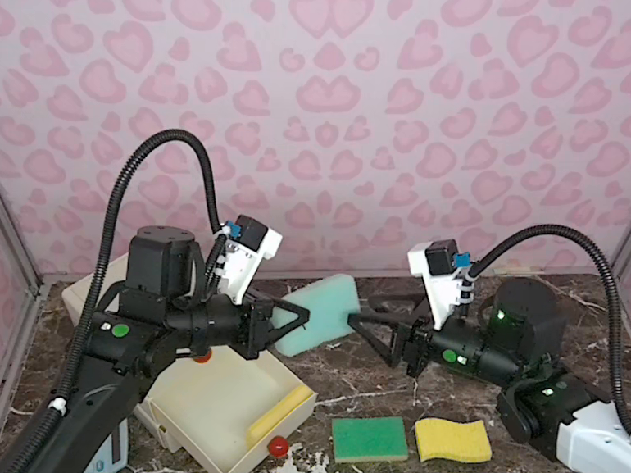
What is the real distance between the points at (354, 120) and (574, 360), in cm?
57.4
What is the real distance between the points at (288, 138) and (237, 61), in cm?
15.4
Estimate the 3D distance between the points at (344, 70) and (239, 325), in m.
0.517
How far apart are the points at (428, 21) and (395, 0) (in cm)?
6.0
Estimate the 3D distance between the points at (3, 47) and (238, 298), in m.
0.599
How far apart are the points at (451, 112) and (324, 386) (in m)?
0.505
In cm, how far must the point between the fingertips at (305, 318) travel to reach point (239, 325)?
10.3
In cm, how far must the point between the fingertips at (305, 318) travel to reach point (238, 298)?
10.8
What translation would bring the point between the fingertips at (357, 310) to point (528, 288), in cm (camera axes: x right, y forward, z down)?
15.9, -12.7, -1.8
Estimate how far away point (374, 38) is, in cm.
92.5
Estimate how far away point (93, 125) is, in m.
1.020
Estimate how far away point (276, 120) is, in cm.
102.6
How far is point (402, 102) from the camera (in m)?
0.998
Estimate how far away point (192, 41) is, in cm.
92.9
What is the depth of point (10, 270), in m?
1.204
